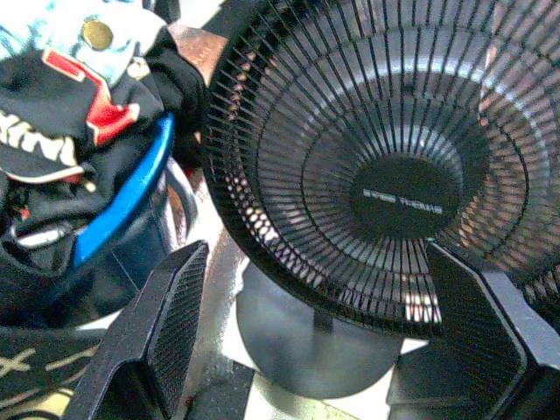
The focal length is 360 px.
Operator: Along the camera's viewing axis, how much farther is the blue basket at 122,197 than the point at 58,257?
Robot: 1.2 in
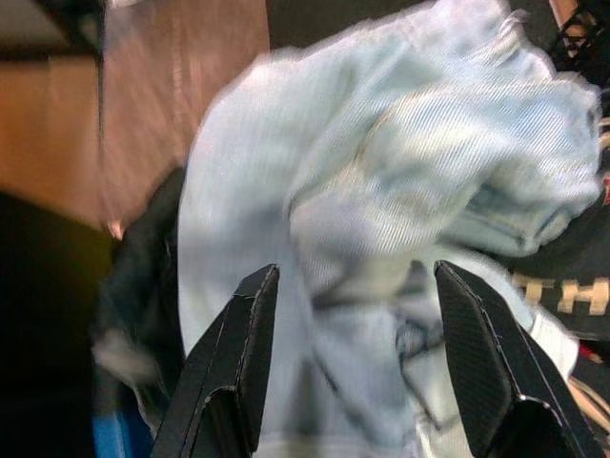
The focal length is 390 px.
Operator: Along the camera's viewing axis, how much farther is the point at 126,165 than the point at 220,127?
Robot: 23.8 in
